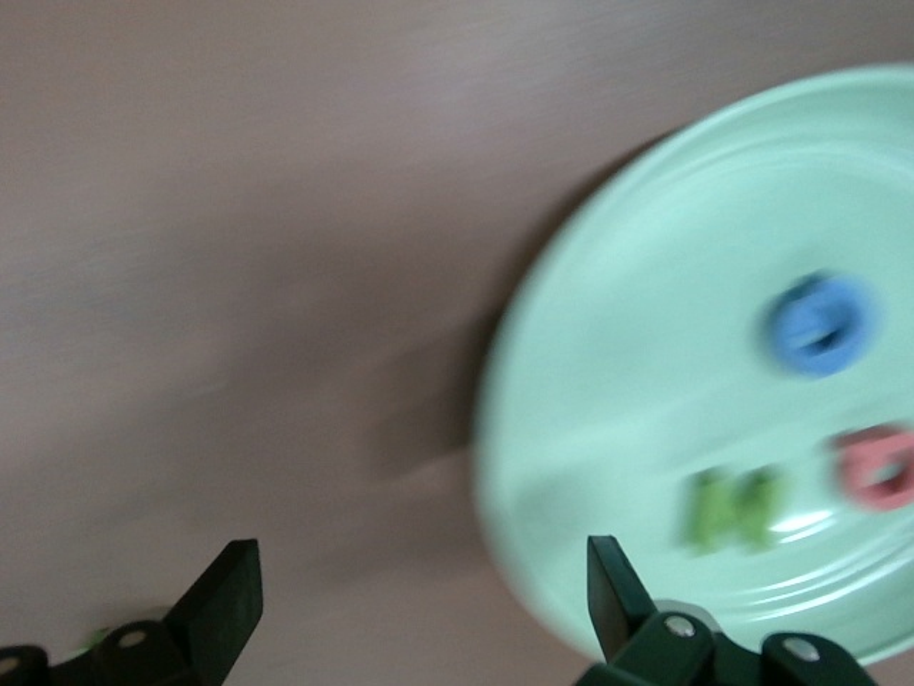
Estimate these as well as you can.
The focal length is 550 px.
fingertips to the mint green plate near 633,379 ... right: 67 mm, up: 47 mm and forward: 20 mm
